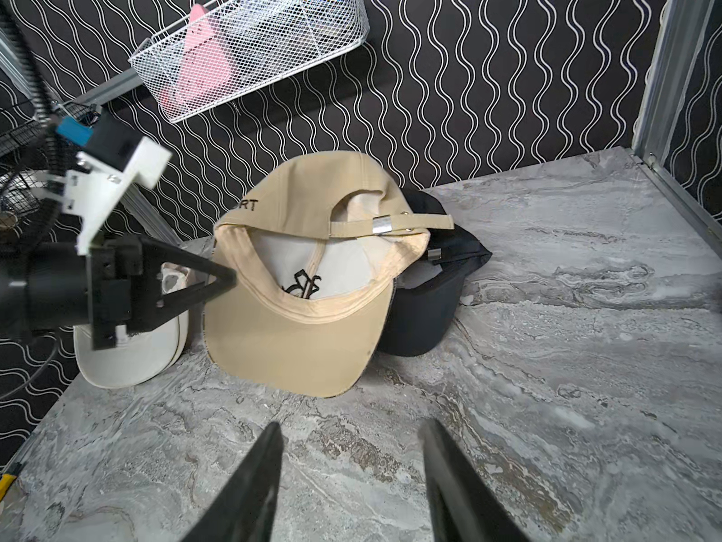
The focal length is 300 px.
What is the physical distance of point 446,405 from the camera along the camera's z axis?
1.203 ft

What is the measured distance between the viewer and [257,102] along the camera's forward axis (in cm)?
66.1

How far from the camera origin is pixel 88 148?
20.6cm

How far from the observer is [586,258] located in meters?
0.44

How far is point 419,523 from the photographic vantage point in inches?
11.87

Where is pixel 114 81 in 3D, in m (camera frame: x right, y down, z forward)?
(-0.532, -0.381, 0.635)

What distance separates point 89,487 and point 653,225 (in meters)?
0.90

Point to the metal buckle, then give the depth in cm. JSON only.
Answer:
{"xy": [383, 225], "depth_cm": 36.9}

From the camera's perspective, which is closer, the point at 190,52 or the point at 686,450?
the point at 686,450

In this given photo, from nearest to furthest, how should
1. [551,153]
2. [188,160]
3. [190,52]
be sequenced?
[190,52], [551,153], [188,160]

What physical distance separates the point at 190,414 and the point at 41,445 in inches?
12.82

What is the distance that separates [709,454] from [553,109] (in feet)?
1.75

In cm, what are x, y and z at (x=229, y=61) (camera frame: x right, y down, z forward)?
(-21.8, -32.4, 49.1)

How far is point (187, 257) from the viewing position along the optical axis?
0.875 feet

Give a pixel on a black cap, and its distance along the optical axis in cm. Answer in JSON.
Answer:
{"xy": [428, 300], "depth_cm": 41.1}

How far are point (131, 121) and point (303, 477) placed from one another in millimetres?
849

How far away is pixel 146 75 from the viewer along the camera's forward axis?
20.40 inches

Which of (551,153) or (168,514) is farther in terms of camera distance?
(551,153)

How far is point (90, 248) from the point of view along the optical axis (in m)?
0.22
